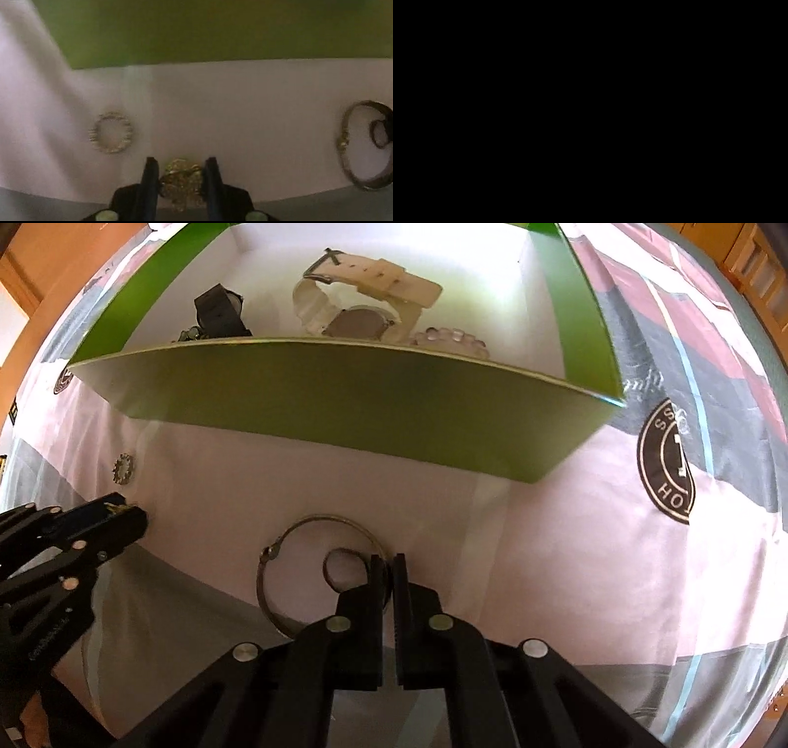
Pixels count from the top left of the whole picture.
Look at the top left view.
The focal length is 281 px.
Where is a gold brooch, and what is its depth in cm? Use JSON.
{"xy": [183, 182], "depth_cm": 12.5}
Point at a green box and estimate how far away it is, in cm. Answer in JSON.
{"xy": [247, 23], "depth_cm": 12.5}
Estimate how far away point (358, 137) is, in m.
0.15
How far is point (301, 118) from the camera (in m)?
0.15
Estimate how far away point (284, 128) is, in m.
0.15
